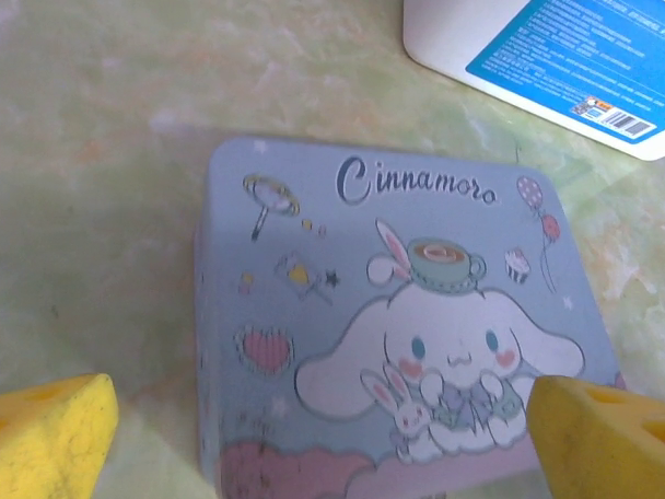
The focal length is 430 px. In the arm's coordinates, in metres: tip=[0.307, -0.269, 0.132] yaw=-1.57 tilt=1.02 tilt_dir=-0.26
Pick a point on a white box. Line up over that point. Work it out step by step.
White box: at (535, 39)
Spot straight below the gripper: (268, 390)
Error right in the picture: about 0.175 m
Error up in the picture: about 0.239 m
Picture right, in the arm's axes = (cos(yaw), sin(yaw)) = (cos(-1.57), sin(-1.57)) = (0.001, -1.000)
Picture up, in the arm's axes = (-sin(yaw), cos(yaw)) = (1.000, 0.001)
Move = error right * picture right + error up * picture up = 0.175 * (0.001, -1.000) + 0.239 * (1.000, 0.001) = (0.239, -0.175) m
Goal = tip + move = (0.307, -0.269) + (0.239, -0.175) = (0.546, -0.444) m
Length of the move = sqrt(0.239^2 + (-0.175)^2) = 0.296 m
Lined up before the move (within 0.02 m)? 0.296 >= 0.02, so no
